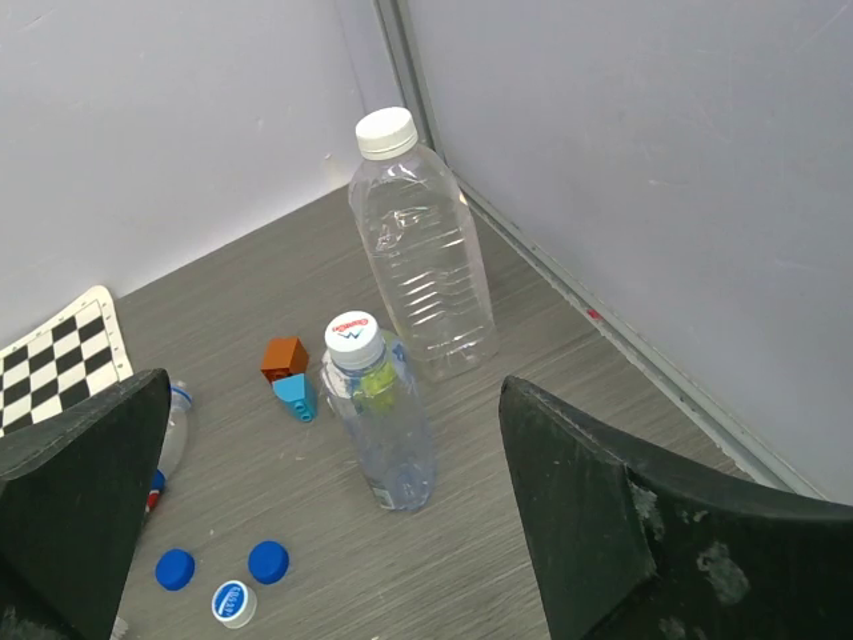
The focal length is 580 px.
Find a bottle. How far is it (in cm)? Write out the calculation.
Pixel: (407, 200)
Edges: (370, 259), (473, 223)
Span in pixels = sqrt((473 - 370)^2 + (259 - 223)^2) = 109 px
Actual span: about 8.0 cm
Distance = focal length * actual span / span in pixels = 580 * 8.0 / 109 = 42.6 cm
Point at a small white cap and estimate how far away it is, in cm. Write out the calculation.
Pixel: (383, 130)
Edges: (357, 143), (413, 124)
Span in pixels = sqrt((413 - 357)^2 + (143 - 124)^2) = 59 px
Actual span: about 3.9 cm
Distance = focal length * actual span / span in pixels = 580 * 3.9 / 59 = 38.3 cm
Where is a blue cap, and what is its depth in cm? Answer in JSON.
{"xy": [269, 560], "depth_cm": 43.6}
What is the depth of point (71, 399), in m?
0.666
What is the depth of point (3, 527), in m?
0.080
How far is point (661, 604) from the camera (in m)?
0.074
